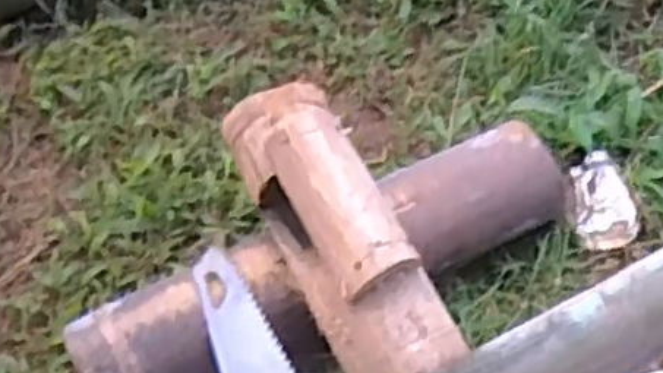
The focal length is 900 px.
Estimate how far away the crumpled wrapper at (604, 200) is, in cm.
88.5
